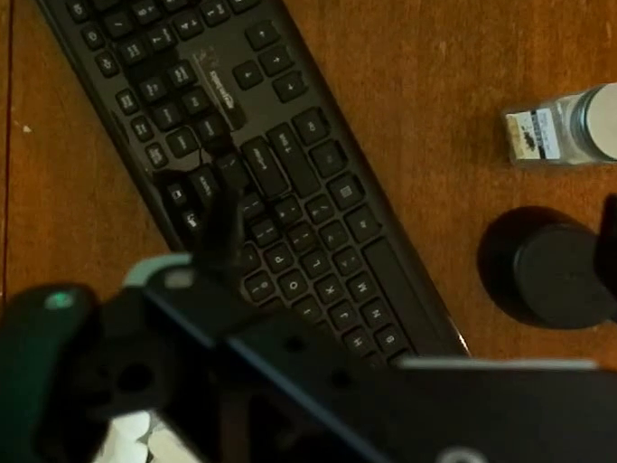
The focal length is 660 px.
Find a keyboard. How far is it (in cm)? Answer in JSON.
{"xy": [165, 12], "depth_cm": 41.7}
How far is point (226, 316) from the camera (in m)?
0.101
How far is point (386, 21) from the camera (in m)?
0.450
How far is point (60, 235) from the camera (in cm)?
42.2
